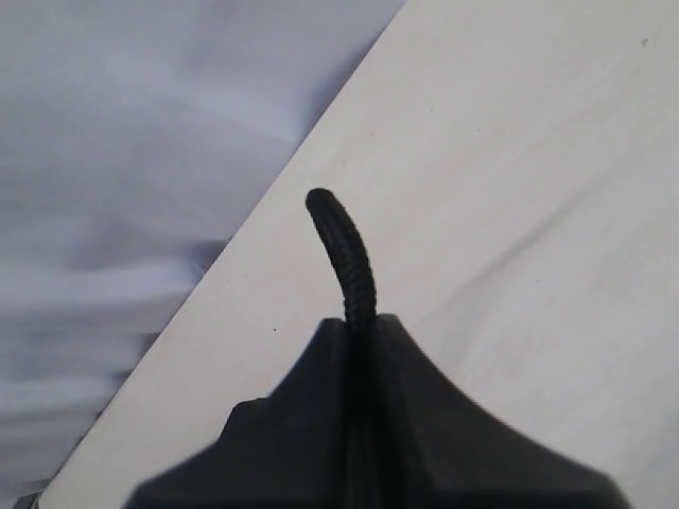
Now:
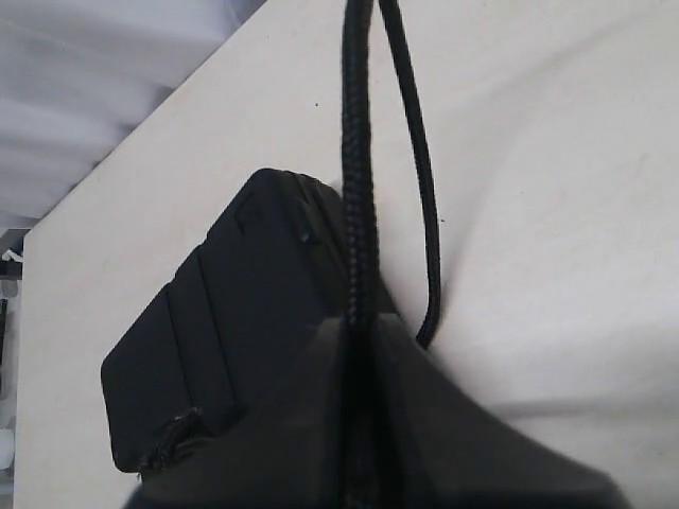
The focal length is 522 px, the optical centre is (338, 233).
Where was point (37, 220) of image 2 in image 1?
[49, 480]
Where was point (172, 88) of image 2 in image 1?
[157, 332]
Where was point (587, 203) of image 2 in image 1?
[482, 376]
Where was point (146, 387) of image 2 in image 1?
out of view
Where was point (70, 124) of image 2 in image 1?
[71, 387]
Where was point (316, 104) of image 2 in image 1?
[274, 329]
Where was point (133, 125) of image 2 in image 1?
[127, 371]
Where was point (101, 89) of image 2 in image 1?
[96, 351]
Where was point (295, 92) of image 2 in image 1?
[257, 321]
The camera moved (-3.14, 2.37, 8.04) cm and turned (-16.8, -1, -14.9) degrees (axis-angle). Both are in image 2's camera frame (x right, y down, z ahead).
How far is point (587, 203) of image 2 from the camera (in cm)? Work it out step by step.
Same point in image 1: (482, 376)
Lens distortion: small
Without the rotation = (482, 376) rotated by (16.8, 1, 14.9) degrees = (465, 253)
Disparity in x = 465 − 587 = -122 px
Pixels from centre = 465 − 338 = 127 px
Depth = (focal length × move right − pixels from centre × move ahead) ÷ disparity = (522 × (-3.14) − 127 × 8.04) ÷ (-122) = (-1639.08 − 1021.08) ÷ (-122) = -2660.16 ÷ (-122) = 21.8 cm
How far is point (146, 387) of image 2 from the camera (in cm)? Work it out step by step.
Same point in image 1: out of view, so can't triangulate
Depth ≈ 31.8 cm
